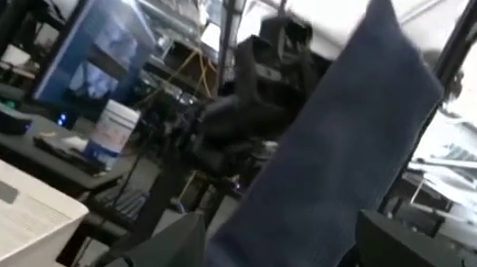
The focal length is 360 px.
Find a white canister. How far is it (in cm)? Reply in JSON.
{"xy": [118, 119], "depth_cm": 112.8}
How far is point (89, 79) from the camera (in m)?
1.095
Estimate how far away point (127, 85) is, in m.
1.420
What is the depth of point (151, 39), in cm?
143.0
